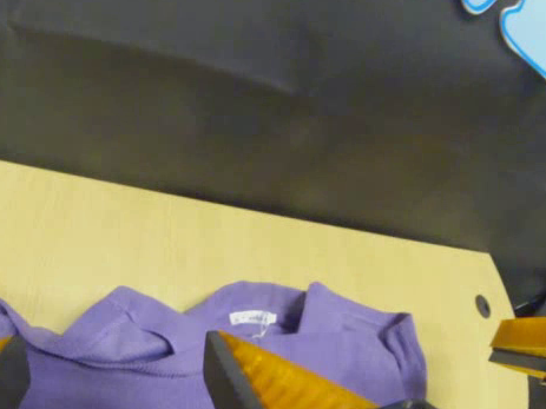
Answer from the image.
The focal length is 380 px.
Input: Give the depth of the point at (x=367, y=156) relative to the camera. Use cm.
Output: 51.1
Input: Tell me which of the point at (x=390, y=80) and the point at (x=20, y=383) is more distant from the lens.
Output: point at (x=390, y=80)
Input: distance camera the point at (x=24, y=274)
Use cm.
Output: 30.7
Input: Depth of the point at (x=192, y=58) from the viewer (cm)?
Output: 37.4
Input: What depth would a depth sensor at the camera report for the point at (x=19, y=93) (cm)?
Output: 35.6
